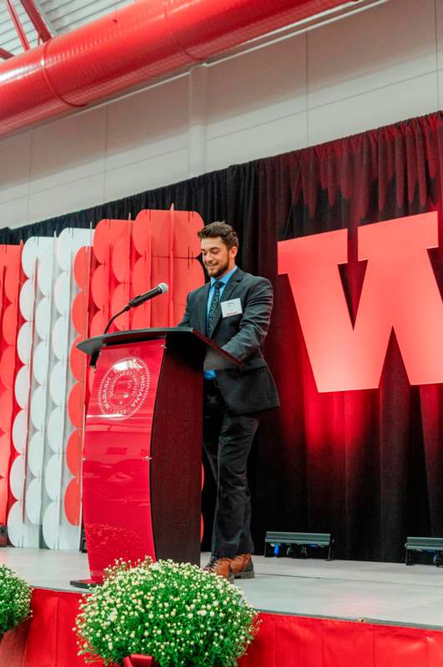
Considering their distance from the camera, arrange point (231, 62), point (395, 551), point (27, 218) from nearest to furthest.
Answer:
point (395, 551) → point (231, 62) → point (27, 218)

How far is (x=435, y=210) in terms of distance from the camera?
14.2ft

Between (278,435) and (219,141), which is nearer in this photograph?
(278,435)

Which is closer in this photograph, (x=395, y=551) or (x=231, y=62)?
(x=395, y=551)

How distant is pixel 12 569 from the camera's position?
3406 mm

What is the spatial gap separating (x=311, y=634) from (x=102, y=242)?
3293 millimetres

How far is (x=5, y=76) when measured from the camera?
553cm

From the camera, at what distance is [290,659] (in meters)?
1.99

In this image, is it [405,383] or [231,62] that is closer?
[405,383]

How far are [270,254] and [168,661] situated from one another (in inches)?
135

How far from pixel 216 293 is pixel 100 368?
0.67 metres

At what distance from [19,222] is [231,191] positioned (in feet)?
8.23

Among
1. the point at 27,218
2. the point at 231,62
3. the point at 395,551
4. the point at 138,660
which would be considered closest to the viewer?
the point at 138,660

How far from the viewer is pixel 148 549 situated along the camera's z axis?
232 cm

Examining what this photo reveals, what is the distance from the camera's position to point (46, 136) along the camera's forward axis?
269 inches

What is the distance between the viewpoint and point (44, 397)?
497 centimetres

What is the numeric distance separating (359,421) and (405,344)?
0.50 metres

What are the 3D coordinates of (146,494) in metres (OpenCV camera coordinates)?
(-0.22, 0.47, 2.33)

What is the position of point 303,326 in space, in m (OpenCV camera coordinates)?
(0.48, -0.04, 4.73)

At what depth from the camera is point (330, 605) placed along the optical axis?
217 centimetres

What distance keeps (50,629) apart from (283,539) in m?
2.21

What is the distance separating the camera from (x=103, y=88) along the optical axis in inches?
209

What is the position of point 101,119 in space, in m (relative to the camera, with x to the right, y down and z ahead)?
(-0.97, -1.72, 6.45)
